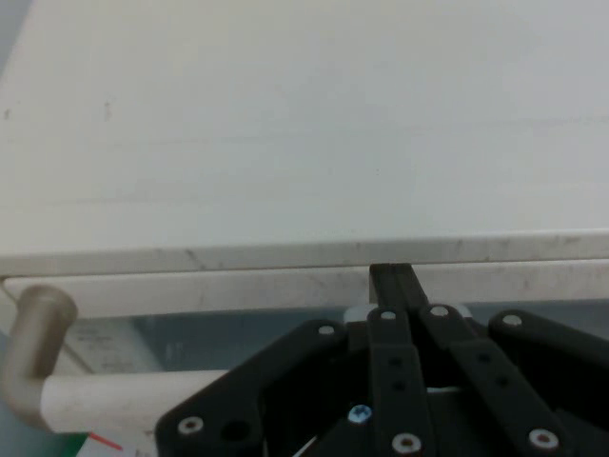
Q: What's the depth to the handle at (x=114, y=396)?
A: About 191 mm from the camera.
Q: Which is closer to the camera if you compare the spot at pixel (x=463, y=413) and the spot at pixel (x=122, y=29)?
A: The spot at pixel (x=463, y=413) is nearer.
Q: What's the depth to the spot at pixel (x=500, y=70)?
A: The spot at pixel (x=500, y=70) sits about 246 mm away.
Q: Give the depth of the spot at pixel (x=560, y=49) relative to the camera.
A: Roughly 251 mm from the viewpoint.
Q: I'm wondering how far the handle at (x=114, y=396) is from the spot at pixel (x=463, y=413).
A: The distance is about 124 mm.
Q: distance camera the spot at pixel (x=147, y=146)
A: 231 mm.
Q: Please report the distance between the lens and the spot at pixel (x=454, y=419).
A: Somewhere near 111 mm.
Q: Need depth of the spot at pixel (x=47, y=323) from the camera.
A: Approximately 212 mm.
